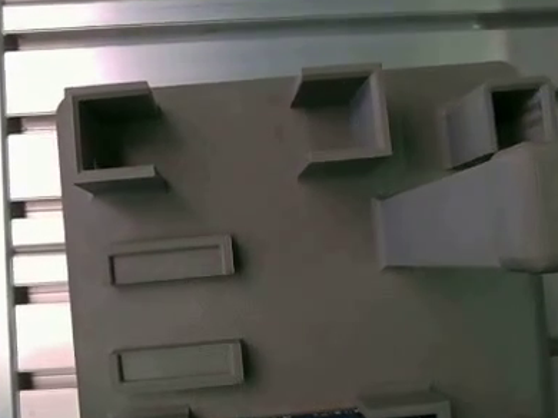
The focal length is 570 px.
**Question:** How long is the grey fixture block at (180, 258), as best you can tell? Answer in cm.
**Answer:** The longest visible dimension of the grey fixture block at (180, 258) is 5.5 centimeters.

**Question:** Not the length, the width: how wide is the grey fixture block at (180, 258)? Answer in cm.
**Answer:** In reality, the grey fixture block at (180, 258) is 1.8 centimeters wide.

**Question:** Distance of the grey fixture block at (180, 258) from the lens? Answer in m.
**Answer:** The grey fixture block at (180, 258) appears at a camera distance of 0.249 meters.

